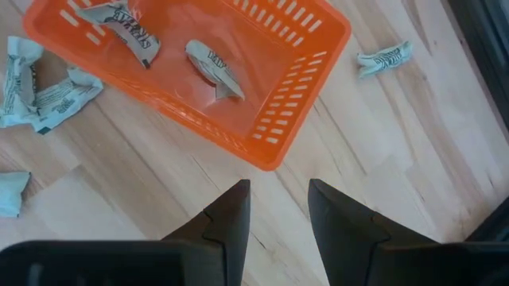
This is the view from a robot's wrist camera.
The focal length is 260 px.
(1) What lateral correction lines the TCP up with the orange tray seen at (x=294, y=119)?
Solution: right by 1.4 centimeters
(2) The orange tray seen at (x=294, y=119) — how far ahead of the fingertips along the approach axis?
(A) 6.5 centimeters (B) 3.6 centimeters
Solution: A
